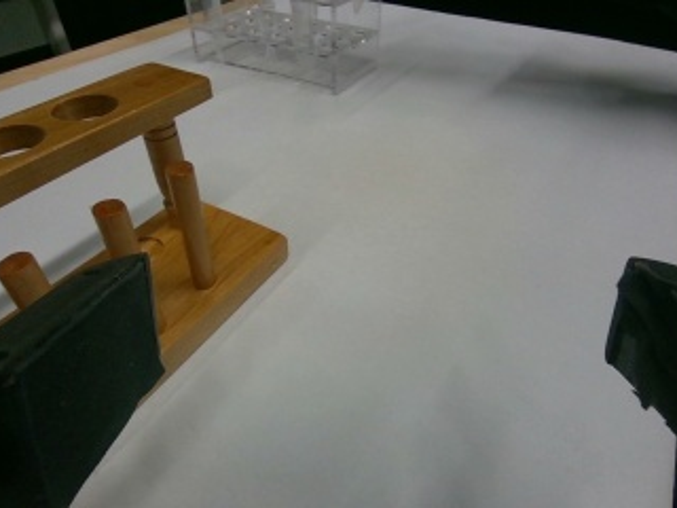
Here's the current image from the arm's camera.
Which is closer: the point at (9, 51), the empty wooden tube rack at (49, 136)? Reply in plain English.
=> Checking the point at (9, 51) against the empty wooden tube rack at (49, 136), the one with less depth is the empty wooden tube rack at (49, 136).
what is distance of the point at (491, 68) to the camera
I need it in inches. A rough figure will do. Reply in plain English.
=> The distance between the lens and the point at (491, 68) is 17 inches.
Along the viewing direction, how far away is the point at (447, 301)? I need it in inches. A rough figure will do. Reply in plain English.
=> The range from the camera to the point at (447, 301) is 8 inches.
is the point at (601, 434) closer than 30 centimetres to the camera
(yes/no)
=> yes
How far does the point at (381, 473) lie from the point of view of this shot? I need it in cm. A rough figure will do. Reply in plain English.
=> The depth of the point at (381, 473) is 15 centimetres.
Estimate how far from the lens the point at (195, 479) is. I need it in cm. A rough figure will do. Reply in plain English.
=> The point at (195, 479) has a depth from the camera of 15 centimetres.
